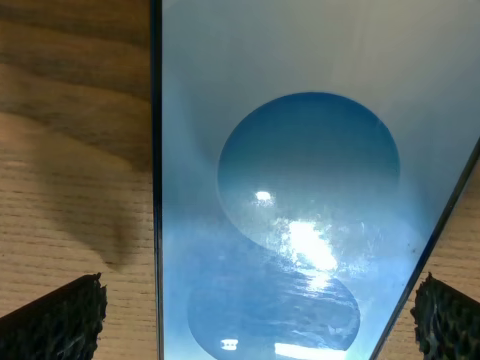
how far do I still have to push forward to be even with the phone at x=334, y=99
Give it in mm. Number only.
8
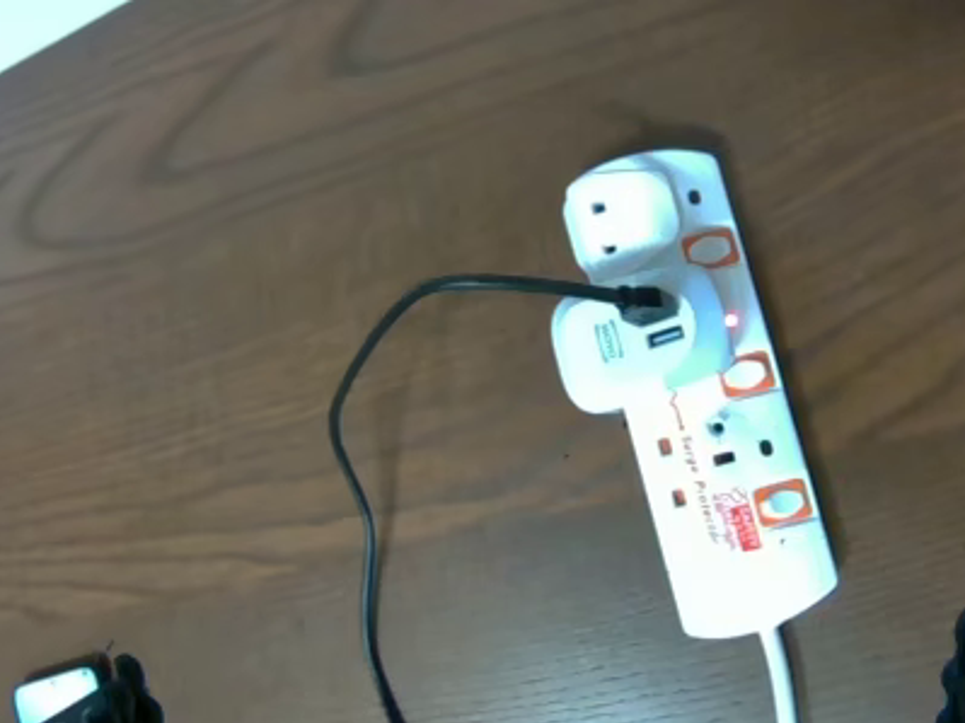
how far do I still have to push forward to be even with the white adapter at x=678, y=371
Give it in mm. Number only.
209
